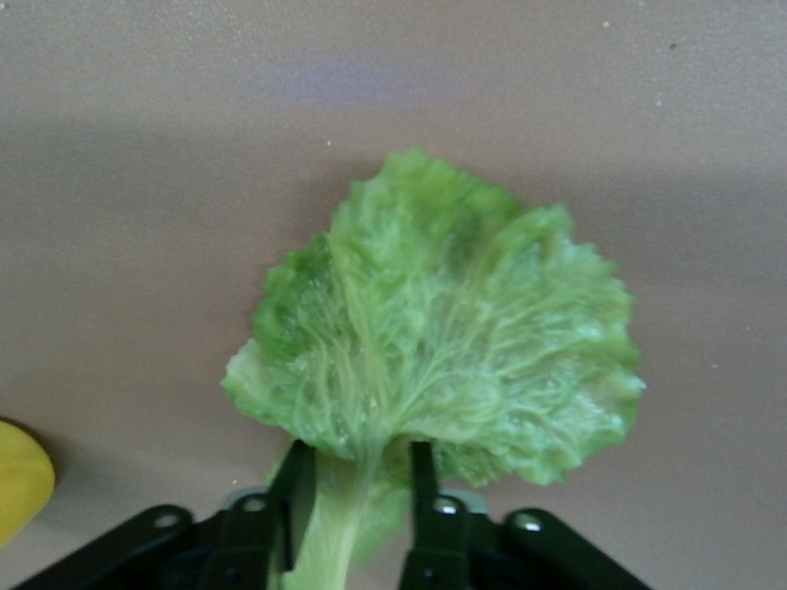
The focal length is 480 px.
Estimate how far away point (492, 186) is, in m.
0.134
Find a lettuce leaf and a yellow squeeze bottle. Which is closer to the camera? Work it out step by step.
Lettuce leaf: pixel (443, 333), depth ≈ 13.4 cm
Yellow squeeze bottle: pixel (20, 481), depth ≈ 16.9 cm
Compare the depths: 13.4 < 16.9
Answer: lettuce leaf
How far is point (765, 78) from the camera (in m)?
0.123
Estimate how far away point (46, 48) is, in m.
0.130
